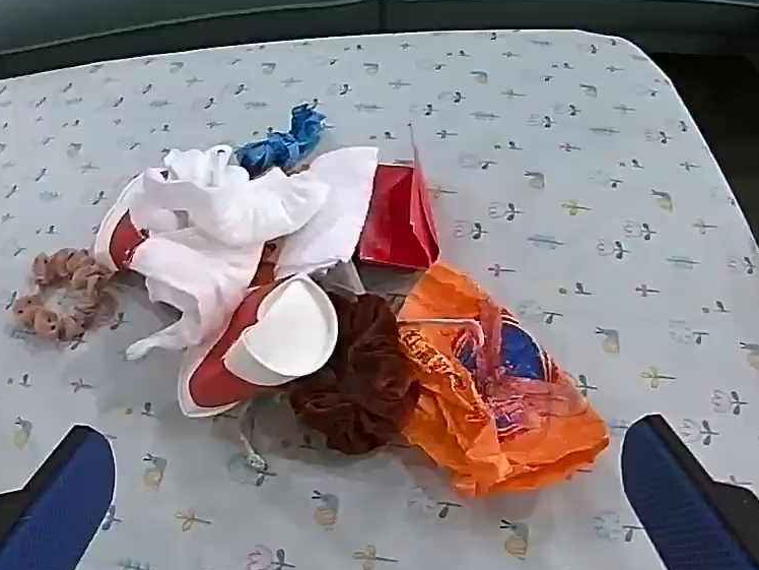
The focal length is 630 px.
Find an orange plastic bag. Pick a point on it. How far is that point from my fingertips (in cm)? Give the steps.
Where the fingertips would meet: at (361, 406), depth ≈ 13.1 cm
Orange plastic bag: at (498, 414), depth ≈ 31.9 cm
Forward = object depth − fingertip depth = 31.9 − 13.1 = 18.8 cm
Right of the fingertips ≈ 7.2 cm
Down from the fingertips ≈ 5.6 cm
Distance = √(forward² + right² + down²) = √(18.8² + 7.2² + 5.6²) = 20.9 cm
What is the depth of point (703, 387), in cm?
32.2
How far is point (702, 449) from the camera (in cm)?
29.8
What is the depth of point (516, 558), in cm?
27.4
